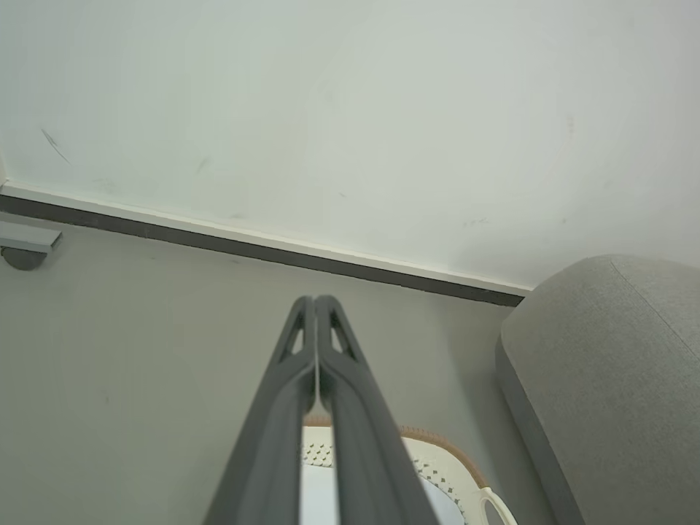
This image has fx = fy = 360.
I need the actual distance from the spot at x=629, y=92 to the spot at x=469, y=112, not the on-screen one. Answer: 27.2 cm
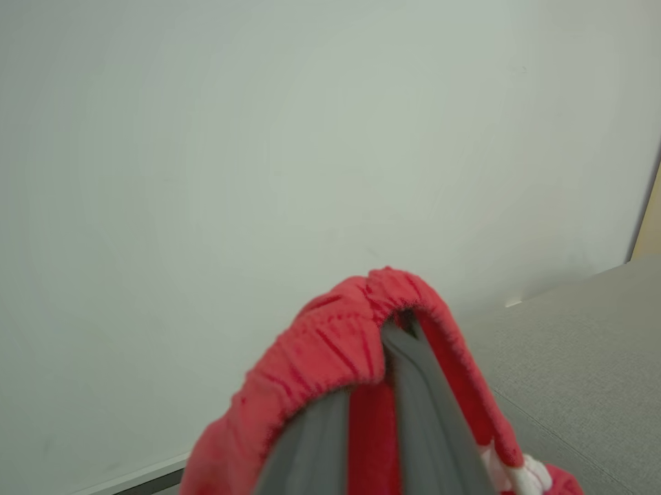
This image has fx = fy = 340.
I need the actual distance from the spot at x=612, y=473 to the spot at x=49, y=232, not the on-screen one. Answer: 79.9 cm
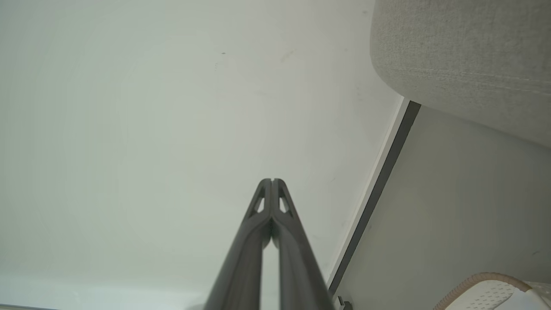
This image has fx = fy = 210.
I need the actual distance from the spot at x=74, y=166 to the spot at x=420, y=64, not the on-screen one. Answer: 91.4 cm
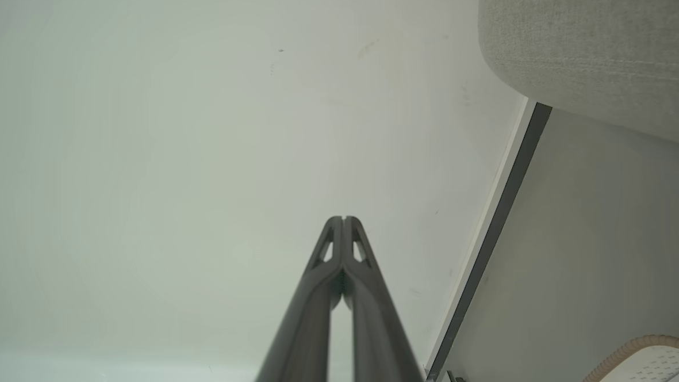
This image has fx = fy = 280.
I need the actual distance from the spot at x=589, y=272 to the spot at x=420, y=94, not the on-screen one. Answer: 47.4 cm
